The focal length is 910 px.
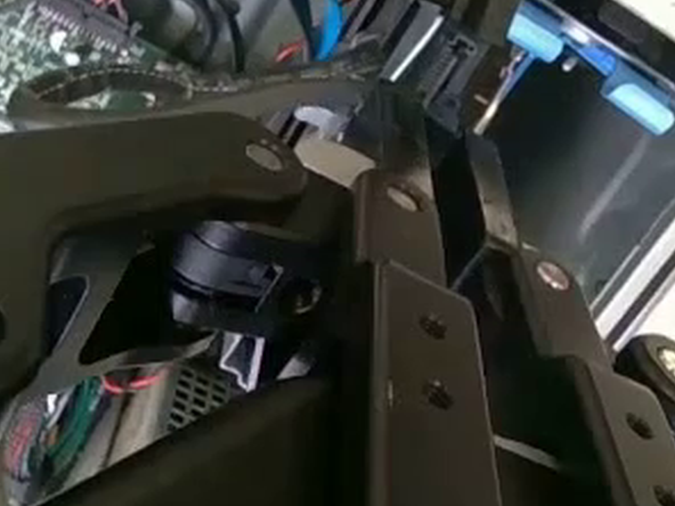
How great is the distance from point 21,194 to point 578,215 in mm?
182

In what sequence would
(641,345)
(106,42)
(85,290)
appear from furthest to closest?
(106,42) > (641,345) > (85,290)

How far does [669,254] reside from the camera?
0.200 meters

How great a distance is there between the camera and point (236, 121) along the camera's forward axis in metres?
0.118

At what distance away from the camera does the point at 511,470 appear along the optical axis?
9.2 centimetres

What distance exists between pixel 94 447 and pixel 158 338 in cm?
25.4

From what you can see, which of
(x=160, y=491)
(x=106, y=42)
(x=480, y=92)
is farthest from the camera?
(x=106, y=42)

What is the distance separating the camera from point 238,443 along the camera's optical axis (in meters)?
0.081

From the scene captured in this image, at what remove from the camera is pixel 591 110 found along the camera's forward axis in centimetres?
26.2

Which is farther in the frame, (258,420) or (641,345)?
(641,345)

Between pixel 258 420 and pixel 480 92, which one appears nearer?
pixel 258 420

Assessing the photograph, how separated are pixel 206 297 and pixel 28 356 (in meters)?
0.037

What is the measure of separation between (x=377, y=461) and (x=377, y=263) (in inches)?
1.19

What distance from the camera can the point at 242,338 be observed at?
0.115 meters

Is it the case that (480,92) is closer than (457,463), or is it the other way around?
(457,463)

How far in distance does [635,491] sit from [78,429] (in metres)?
0.291

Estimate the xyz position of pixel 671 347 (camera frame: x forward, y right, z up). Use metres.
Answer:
(0.121, 0.045, -0.013)

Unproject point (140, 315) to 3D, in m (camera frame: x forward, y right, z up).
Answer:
(0.108, -0.023, -0.007)

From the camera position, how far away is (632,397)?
100 mm

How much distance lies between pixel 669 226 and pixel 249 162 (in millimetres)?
121

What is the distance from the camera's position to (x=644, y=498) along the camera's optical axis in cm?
8.4

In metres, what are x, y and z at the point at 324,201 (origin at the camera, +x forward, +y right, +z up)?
(0.117, -0.002, 0.007)

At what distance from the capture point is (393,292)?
0.096 metres
